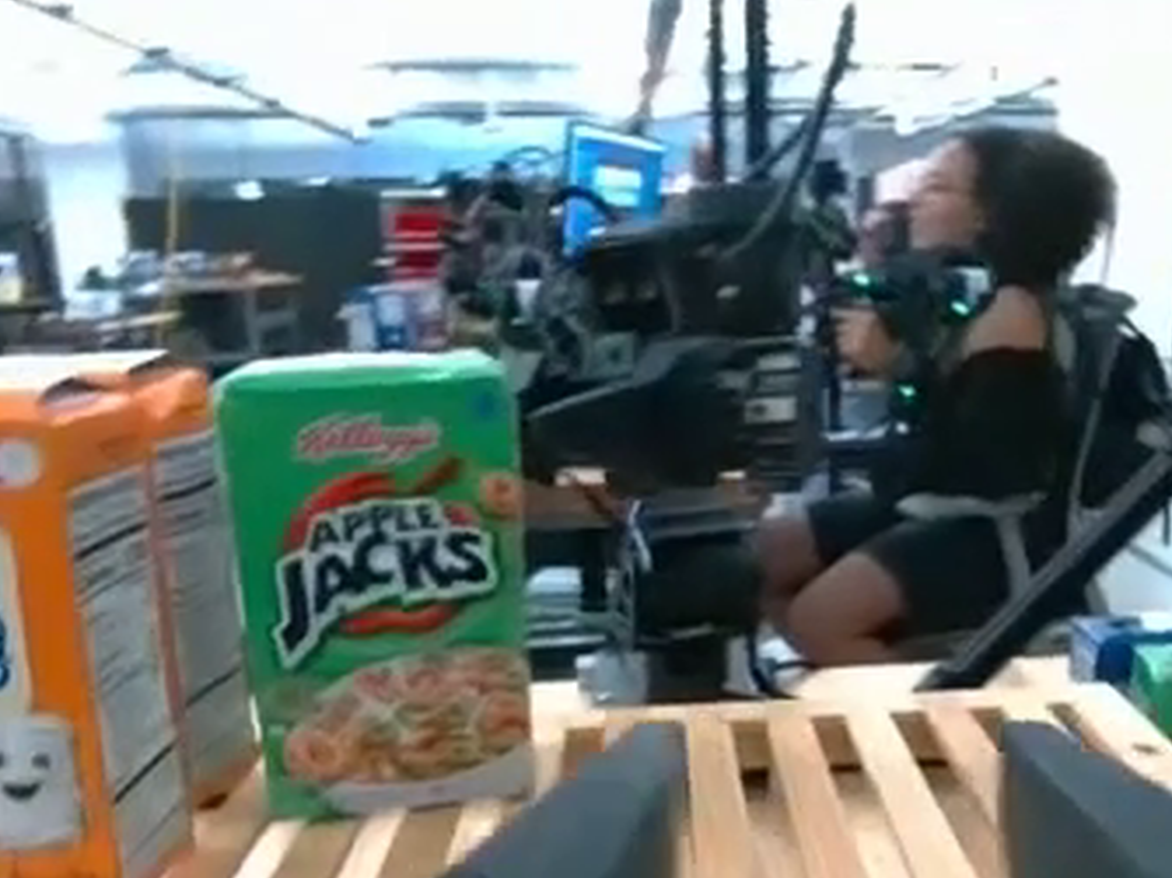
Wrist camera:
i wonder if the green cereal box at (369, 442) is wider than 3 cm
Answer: yes
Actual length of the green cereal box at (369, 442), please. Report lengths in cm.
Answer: 12.3 cm
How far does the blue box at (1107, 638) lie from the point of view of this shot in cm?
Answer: 60.0 cm
